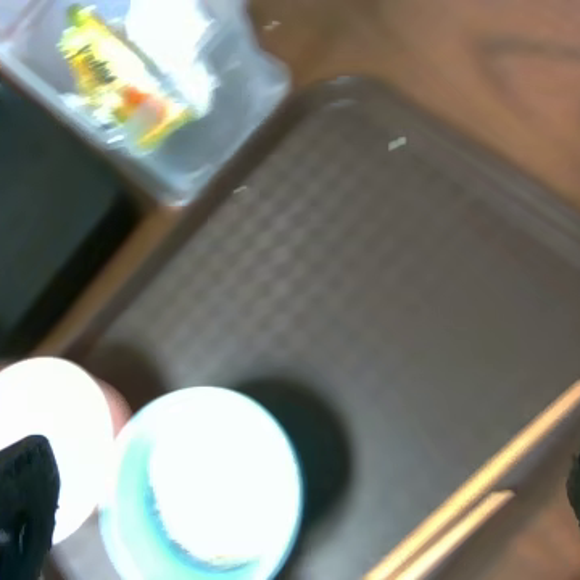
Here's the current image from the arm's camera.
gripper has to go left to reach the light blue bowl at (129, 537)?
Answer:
Yes
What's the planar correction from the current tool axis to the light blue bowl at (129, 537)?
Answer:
11 cm left; 20 cm down
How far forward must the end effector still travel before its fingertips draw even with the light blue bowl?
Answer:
Approx. 15 cm
